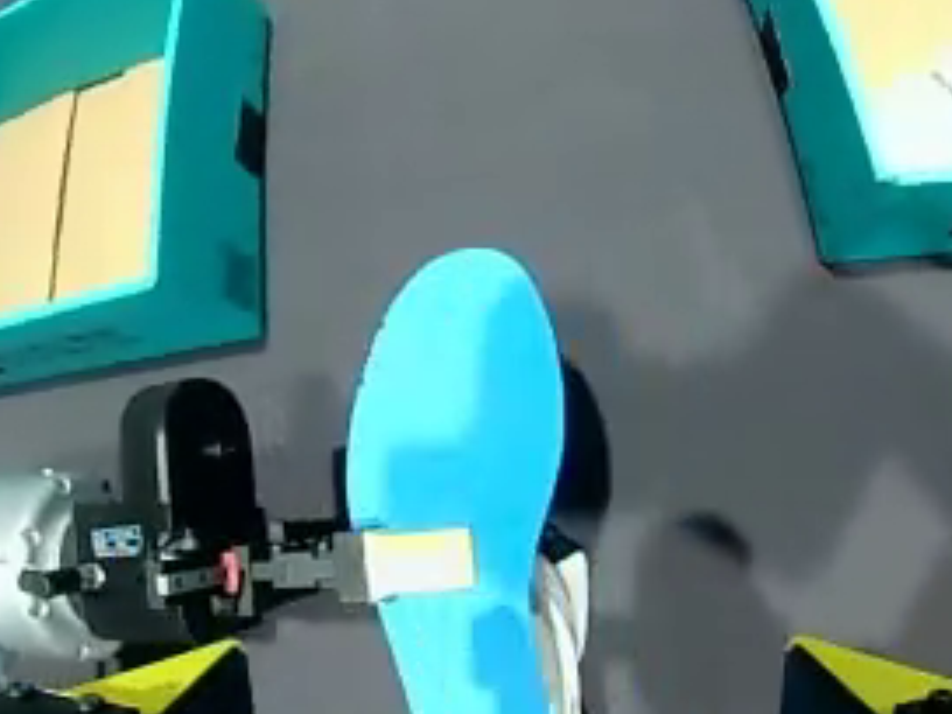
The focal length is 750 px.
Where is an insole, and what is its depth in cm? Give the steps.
Pixel: (463, 481)
Edge pixels: (363, 552), (538, 550)
Size in pixels = √((538 - 363)² + (552 - 550)²) = 175 px
Physical size ≈ 6.5 cm
Distance = focal length · physical size / size in pixels = 750 · 6.5 / 175 = 27.9 cm
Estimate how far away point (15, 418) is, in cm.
56.2
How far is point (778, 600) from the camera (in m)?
0.44
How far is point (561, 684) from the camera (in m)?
0.37
